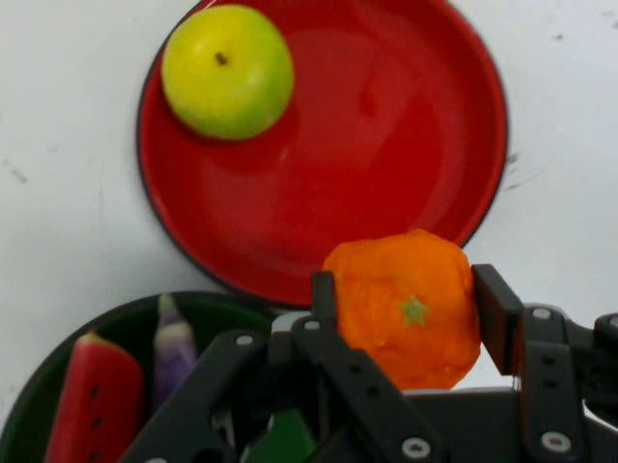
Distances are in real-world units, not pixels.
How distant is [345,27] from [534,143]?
0.154 m

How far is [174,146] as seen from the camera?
39.6cm

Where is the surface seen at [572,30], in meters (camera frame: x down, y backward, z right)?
(-0.142, -0.417, 0.186)

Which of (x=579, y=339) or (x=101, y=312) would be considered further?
(x=101, y=312)

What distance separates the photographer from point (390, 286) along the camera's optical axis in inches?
7.17

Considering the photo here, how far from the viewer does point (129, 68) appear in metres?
0.421

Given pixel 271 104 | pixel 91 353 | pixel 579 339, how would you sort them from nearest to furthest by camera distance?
pixel 579 339 < pixel 91 353 < pixel 271 104

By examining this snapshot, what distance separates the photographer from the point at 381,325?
0.175 meters

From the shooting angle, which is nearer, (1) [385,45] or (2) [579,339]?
(2) [579,339]

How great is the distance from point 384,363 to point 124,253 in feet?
0.862

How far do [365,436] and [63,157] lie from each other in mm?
367

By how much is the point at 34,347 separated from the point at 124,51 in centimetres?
21.4

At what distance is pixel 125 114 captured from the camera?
0.413 m

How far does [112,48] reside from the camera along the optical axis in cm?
42.5

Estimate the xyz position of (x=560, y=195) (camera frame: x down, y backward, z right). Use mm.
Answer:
(-24, -392, 167)

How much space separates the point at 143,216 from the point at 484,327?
27.8 centimetres

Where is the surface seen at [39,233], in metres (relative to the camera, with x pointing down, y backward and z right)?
(0.002, -0.396, -0.182)

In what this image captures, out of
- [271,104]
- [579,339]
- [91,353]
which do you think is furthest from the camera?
[271,104]

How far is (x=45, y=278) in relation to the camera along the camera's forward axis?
1.276ft

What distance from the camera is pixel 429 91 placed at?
0.402 m

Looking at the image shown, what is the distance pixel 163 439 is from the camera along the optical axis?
0.104 metres

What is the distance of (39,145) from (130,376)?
7.14 inches
